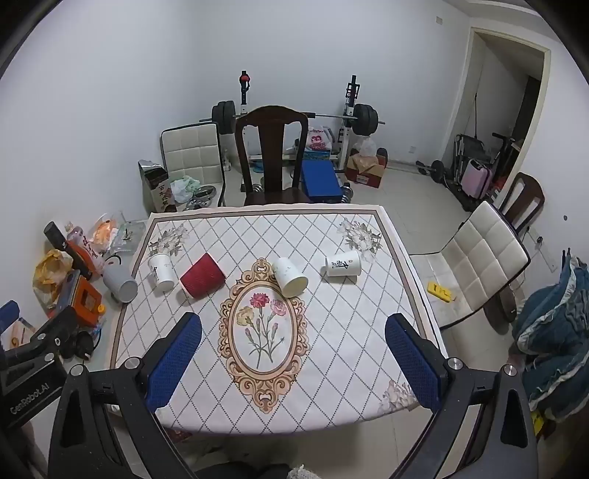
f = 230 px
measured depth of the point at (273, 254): 67 centimeters
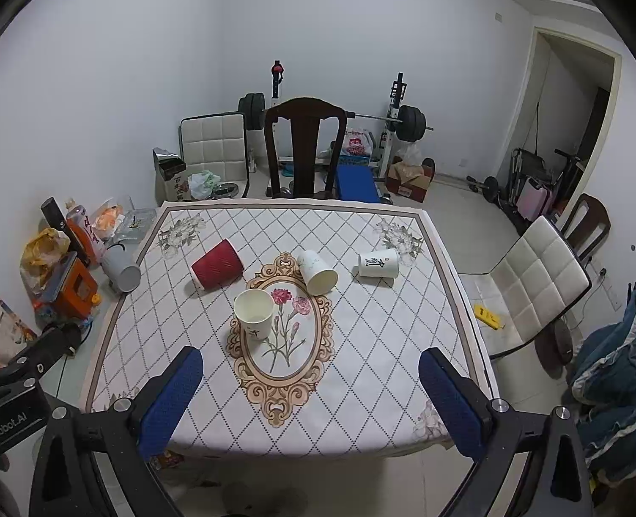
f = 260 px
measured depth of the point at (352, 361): 48 centimeters
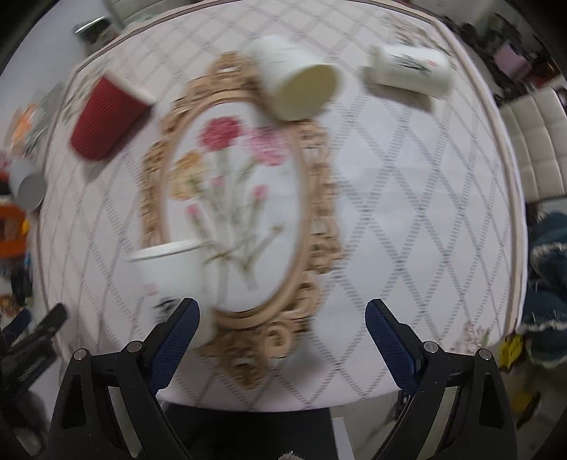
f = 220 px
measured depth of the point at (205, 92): 20 centimeters
